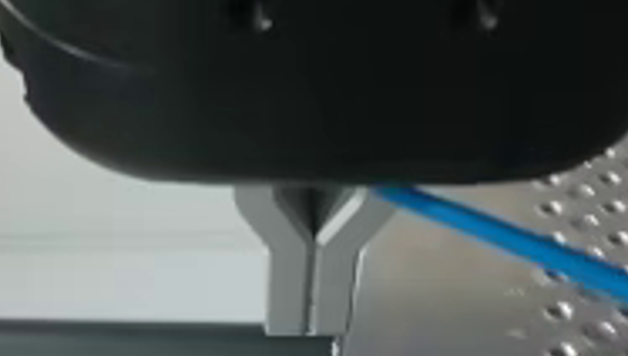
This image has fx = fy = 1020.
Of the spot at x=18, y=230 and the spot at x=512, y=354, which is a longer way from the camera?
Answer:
spot at x=18, y=230
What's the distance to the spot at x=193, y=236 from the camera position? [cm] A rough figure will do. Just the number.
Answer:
167
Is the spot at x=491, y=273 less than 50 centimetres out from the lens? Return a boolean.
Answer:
true
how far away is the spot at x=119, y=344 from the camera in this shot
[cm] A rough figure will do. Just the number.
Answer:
36
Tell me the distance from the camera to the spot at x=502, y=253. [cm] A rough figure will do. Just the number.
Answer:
34
